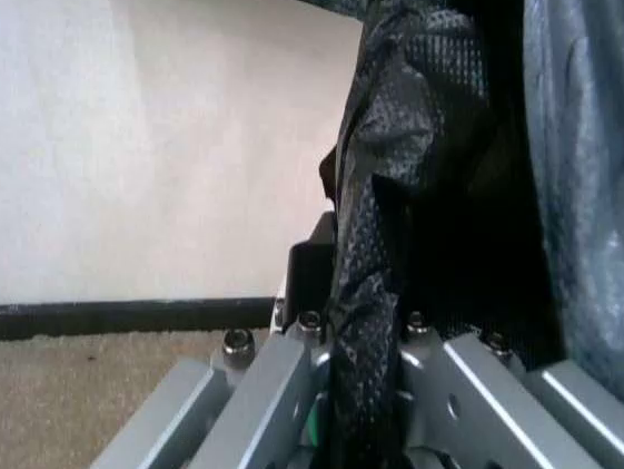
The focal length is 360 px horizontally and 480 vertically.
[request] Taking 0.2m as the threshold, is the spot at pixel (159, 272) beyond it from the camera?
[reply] Yes.
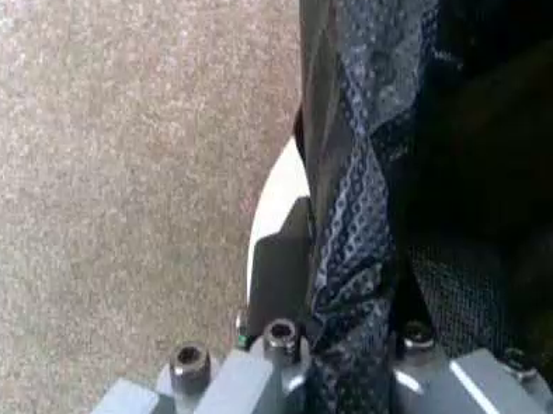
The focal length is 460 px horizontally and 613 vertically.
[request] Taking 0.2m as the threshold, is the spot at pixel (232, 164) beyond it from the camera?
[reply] Yes.
